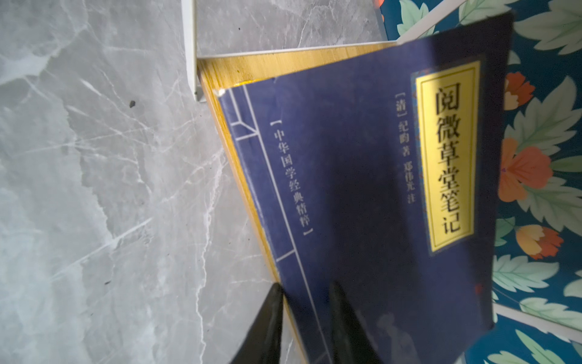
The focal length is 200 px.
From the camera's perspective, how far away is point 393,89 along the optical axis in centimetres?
9.4

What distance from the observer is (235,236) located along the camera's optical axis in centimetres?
15.9

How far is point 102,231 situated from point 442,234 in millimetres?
201

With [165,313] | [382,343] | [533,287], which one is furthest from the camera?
[533,287]

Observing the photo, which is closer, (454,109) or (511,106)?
(454,109)

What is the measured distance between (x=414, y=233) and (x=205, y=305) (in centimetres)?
14.7

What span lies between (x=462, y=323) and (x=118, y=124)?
0.828 ft

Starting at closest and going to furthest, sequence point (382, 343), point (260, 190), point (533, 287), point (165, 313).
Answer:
point (260, 190), point (382, 343), point (165, 313), point (533, 287)

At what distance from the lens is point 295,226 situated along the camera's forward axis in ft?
0.291

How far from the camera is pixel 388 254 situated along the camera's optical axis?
0.356 feet

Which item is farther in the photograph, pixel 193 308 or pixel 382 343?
pixel 193 308

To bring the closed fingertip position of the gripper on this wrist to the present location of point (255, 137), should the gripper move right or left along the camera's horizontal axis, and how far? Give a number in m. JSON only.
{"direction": "left", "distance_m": 0.018}

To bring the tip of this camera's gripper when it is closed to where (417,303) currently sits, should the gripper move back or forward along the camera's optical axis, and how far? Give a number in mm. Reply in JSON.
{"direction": "forward", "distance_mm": 25}

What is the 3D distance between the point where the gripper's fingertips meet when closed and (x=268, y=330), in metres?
0.031

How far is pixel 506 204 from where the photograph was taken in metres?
0.241

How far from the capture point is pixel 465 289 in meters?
0.131

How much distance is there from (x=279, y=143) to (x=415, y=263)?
0.322 ft

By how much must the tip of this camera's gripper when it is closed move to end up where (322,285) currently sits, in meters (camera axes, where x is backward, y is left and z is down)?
(-0.002, -0.010, -0.002)

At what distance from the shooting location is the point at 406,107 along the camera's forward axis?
9.8 cm

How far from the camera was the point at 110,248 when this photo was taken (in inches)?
4.86

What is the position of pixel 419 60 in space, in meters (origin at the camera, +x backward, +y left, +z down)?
(-0.093, -0.052, -0.049)

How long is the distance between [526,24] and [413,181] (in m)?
0.222

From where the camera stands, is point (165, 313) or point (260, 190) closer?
point (260, 190)

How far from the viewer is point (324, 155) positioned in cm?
9.0

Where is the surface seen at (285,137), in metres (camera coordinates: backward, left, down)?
(-0.084, 0.007, -0.014)

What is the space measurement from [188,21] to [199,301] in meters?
0.157

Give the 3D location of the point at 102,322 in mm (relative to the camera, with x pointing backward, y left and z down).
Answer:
(-120, 118, 81)
